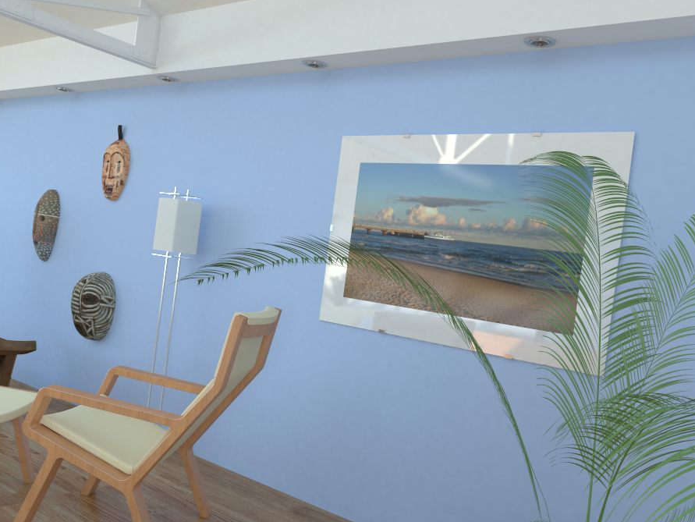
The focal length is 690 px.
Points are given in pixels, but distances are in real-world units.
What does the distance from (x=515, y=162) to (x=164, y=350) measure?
2447 mm

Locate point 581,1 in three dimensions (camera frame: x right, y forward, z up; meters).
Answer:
(0.88, 2.60, 0.97)

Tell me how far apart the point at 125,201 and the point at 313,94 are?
168 cm

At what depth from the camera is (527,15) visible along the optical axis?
8.94ft

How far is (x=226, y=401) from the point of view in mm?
3100

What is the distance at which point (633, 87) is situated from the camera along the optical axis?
265 centimetres

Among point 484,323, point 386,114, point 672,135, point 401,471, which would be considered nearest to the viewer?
point 672,135

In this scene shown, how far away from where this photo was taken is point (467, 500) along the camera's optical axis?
2934 mm

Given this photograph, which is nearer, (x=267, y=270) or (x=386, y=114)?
(x=386, y=114)

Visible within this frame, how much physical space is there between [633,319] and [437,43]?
164cm

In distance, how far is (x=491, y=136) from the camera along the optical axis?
9.81ft

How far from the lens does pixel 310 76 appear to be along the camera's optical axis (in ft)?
12.0

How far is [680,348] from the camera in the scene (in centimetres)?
248

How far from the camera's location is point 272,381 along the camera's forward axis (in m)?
3.67

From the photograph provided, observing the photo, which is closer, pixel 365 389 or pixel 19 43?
pixel 365 389

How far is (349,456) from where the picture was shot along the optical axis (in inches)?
131

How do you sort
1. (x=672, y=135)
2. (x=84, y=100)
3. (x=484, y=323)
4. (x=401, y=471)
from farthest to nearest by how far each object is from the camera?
(x=84, y=100), (x=401, y=471), (x=484, y=323), (x=672, y=135)

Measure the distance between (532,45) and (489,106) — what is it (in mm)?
313

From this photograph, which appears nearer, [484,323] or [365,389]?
[484,323]

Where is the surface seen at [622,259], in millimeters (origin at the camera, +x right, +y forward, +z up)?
(1040, 2628, 6)

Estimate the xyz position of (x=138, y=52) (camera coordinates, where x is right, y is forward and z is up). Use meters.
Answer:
(-1.23, 4.07, 1.23)

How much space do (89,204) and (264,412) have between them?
85.4 inches

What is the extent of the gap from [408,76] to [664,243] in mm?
1408
